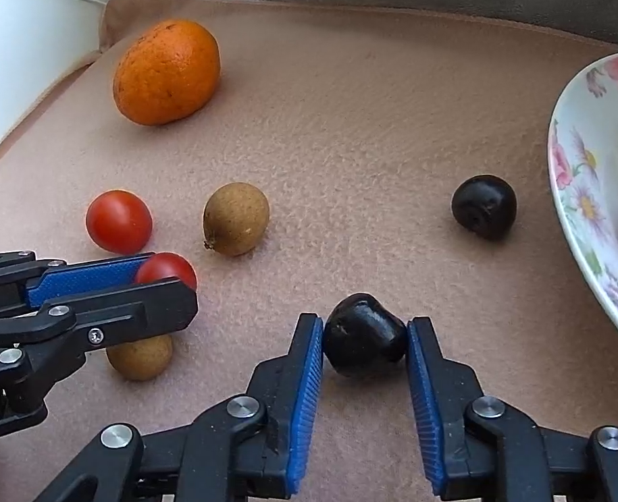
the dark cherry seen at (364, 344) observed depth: 0.11 metres
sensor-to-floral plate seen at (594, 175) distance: 0.12 metres
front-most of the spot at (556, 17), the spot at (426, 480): the spot at (426, 480)
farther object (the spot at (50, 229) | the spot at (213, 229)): the spot at (50, 229)
